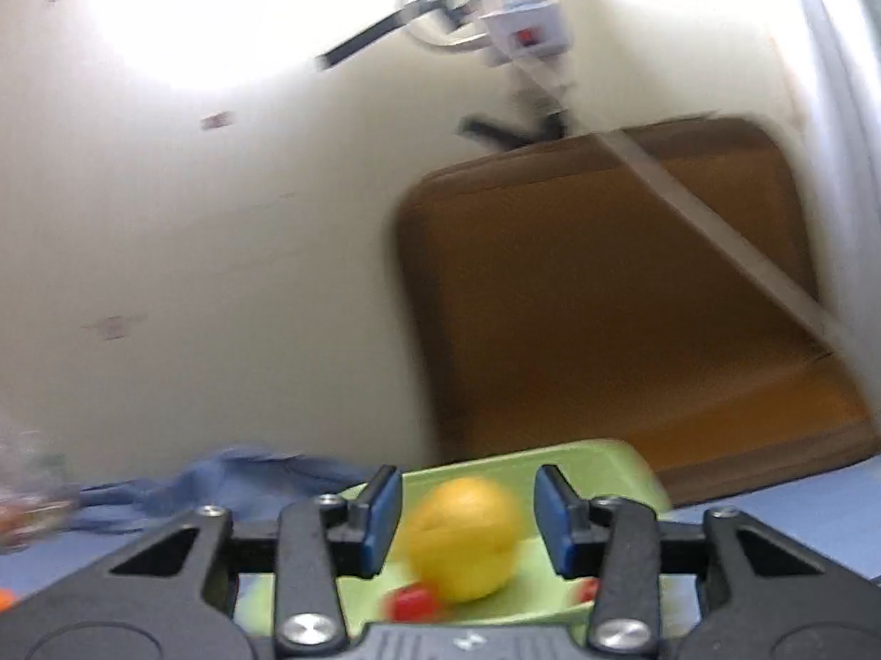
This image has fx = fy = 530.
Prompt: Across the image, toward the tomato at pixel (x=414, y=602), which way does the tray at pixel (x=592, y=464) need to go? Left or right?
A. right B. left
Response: B. left

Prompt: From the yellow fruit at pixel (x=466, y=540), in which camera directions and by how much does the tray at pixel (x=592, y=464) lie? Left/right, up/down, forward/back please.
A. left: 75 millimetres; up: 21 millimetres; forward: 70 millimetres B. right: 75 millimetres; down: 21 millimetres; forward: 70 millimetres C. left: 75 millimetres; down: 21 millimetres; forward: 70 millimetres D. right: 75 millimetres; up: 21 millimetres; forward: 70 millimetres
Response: D. right: 75 millimetres; up: 21 millimetres; forward: 70 millimetres

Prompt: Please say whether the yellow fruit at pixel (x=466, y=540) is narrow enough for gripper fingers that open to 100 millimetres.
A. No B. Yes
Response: B. Yes

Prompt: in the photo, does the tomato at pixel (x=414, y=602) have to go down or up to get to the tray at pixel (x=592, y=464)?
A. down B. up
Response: B. up

